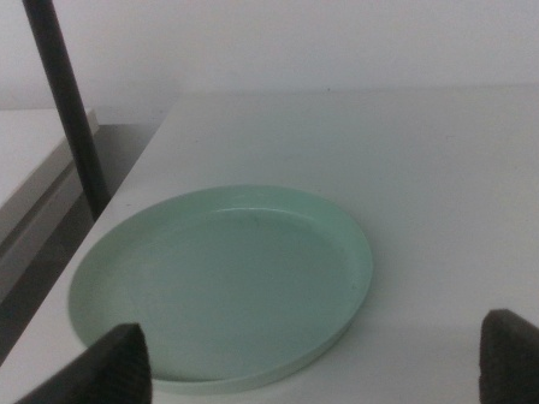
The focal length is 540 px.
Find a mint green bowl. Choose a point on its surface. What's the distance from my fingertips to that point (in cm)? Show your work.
Where the fingertips would meet: pixel (319, 358), depth ≈ 11.9 cm
Mint green bowl: pixel (223, 283), depth ≈ 35.5 cm
Ahead = object depth − fingertip depth = 35.5 − 11.9 = 23.6 cm
Right of the fingertips ≈ -5.5 cm
Down from the fingertips ≈ 1.3 cm
Straight-line distance = √(ahead² + right² + down²) = √(23.6² + (-5.5)² + 1.3²) = 24.3 cm
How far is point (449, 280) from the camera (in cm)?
34.5
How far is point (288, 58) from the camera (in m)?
0.599
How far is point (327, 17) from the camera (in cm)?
57.3
